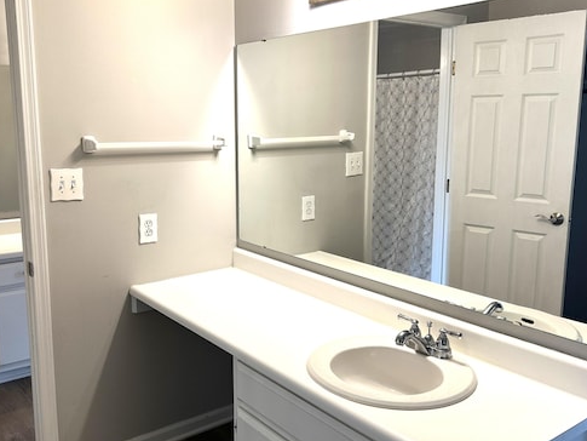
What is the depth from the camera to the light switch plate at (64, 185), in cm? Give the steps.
Edge pixels: (49, 184), (83, 184)
Actual span across the line of sight ~ 12.2 cm
Apparent span = 83 - 49 = 34 px
Focal length ~ 590 px
Depth = focal length * actual span / apparent span = 590 * 12.2 / 34 = 211.7 cm
